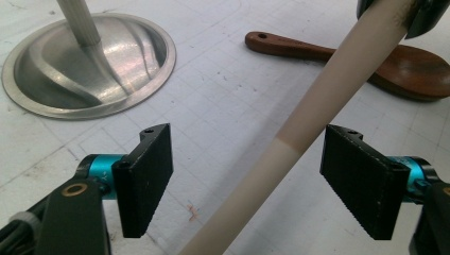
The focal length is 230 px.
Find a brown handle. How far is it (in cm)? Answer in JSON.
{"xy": [264, 43], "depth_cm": 23.4}
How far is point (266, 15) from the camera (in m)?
0.289
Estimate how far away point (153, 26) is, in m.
0.250
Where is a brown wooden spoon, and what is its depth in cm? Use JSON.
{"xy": [411, 74], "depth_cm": 23.6}
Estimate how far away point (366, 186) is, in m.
0.074
